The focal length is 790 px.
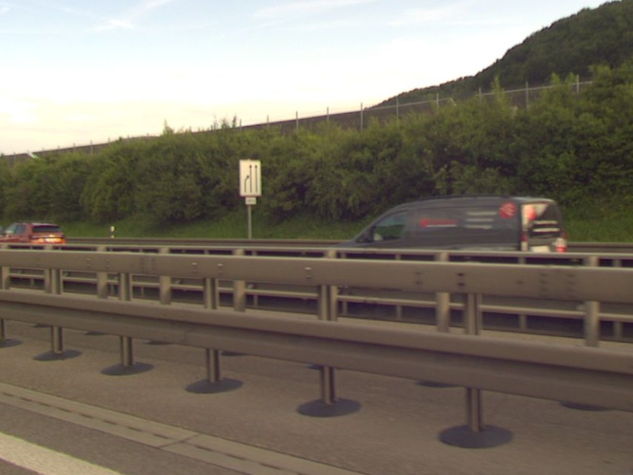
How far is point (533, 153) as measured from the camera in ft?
101

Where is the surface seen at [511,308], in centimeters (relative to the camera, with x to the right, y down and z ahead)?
(161, 57, 648)

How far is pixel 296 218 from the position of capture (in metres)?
39.1

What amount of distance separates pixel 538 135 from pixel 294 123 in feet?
69.2

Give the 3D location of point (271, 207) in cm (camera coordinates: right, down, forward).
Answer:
(-212, -143, 3810)

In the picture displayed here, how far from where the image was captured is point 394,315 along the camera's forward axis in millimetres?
7396

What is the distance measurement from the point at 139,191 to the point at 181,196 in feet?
11.5

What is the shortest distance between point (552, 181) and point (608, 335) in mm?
25437

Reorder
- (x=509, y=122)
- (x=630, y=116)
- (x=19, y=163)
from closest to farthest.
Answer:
(x=630, y=116), (x=509, y=122), (x=19, y=163)

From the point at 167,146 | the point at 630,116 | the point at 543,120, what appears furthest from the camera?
the point at 167,146

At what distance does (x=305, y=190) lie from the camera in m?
39.0

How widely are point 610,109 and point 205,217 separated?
74.7 ft

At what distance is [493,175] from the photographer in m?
31.4

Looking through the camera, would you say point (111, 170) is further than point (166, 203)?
Yes

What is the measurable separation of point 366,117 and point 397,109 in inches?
93.3

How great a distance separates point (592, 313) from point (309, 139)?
3551cm

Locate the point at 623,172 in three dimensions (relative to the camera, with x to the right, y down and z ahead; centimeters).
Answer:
(1146, -234, 2896)

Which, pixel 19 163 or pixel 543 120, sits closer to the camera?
pixel 543 120

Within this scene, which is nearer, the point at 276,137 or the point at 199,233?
the point at 199,233

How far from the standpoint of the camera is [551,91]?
3372 cm

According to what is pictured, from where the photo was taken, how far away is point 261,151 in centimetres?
4372

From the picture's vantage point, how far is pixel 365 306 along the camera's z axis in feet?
25.3

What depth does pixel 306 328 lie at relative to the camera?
10.6 m
